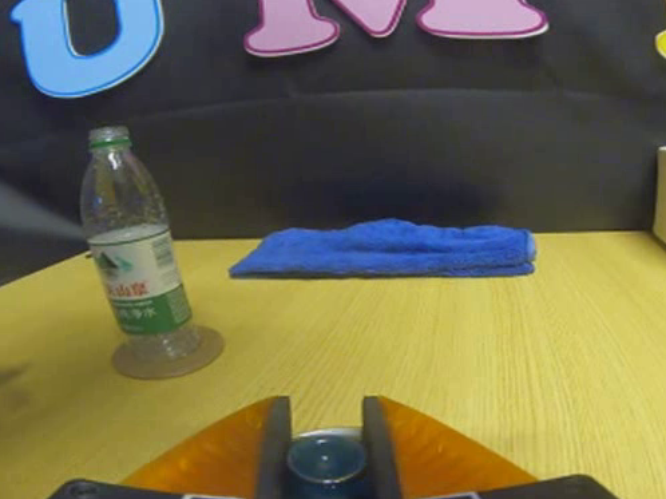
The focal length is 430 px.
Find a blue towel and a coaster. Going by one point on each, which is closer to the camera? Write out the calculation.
Blue towel: pixel (389, 246), depth ≈ 49.5 cm
Coaster: pixel (134, 367), depth ≈ 31.6 cm
Compare the depths: 31.6 < 49.5
Answer: coaster
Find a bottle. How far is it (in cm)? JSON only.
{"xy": [127, 233], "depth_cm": 28.0}
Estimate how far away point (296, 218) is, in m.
0.61
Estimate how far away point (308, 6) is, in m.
0.45
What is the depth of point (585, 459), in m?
0.17
